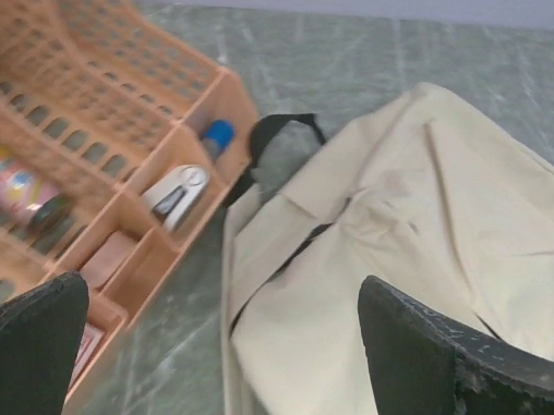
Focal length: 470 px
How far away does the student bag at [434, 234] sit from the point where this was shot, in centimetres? 40.7 centimetres
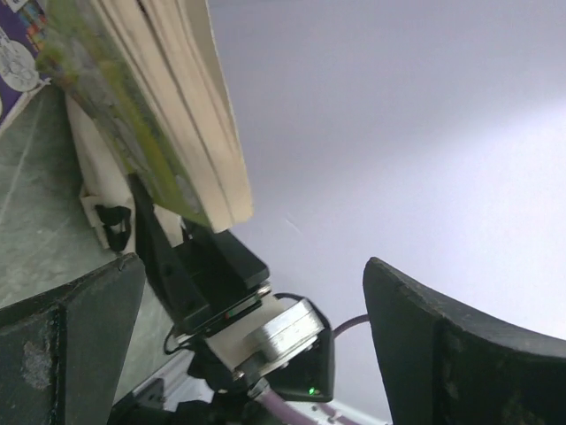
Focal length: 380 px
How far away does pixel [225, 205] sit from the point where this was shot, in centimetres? 20.1 centimetres
